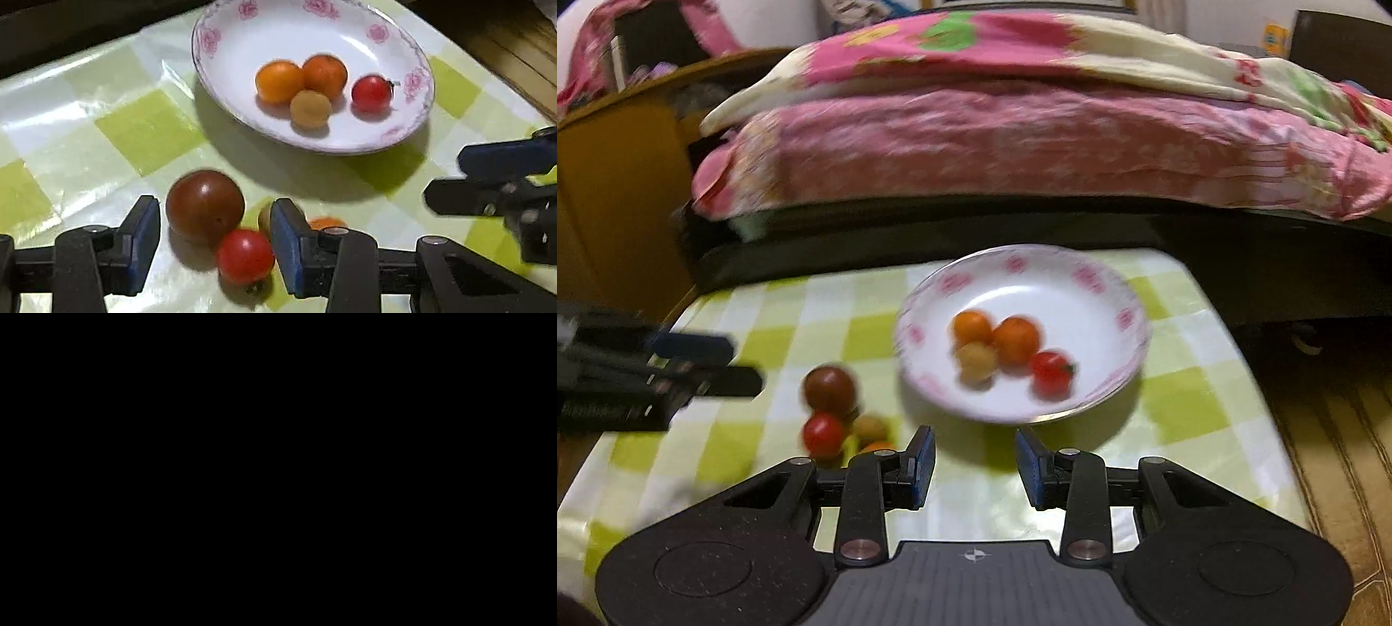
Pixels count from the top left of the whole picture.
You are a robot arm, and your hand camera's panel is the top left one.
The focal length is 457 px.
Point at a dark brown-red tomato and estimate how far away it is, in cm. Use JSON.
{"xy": [204, 207], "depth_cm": 22.2}
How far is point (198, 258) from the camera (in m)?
0.238
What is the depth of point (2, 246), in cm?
8.7
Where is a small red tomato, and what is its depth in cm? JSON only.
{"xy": [244, 255], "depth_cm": 21.3}
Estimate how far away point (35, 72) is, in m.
0.313
